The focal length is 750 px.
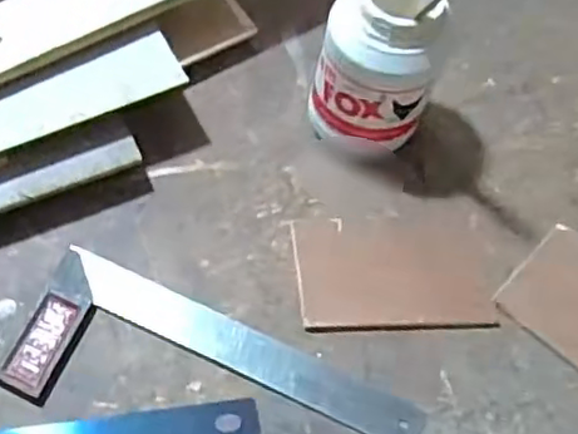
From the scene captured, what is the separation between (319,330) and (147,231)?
0.164 meters

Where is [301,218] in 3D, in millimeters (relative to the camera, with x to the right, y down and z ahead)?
(6, 1, 653)

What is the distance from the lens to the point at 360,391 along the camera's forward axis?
1.959ft

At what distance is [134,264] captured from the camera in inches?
24.37

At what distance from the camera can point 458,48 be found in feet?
2.476

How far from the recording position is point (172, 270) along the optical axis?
62.2 cm

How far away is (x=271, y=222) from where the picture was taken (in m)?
0.651

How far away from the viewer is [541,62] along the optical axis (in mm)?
761

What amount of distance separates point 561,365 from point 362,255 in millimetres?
165

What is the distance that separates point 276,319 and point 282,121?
193 mm

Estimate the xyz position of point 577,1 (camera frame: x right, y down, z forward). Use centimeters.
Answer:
(28.1, -21.8, 81.4)

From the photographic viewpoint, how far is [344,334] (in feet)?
2.001

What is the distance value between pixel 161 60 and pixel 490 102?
0.309 meters

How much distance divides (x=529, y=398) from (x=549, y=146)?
23.1 centimetres

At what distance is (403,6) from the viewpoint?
57.1 cm

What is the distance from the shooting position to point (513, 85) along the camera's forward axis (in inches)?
29.38

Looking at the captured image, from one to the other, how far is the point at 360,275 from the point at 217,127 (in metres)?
0.187

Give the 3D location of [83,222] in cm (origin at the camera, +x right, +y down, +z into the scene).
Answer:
(-17.9, 0.5, 63.2)
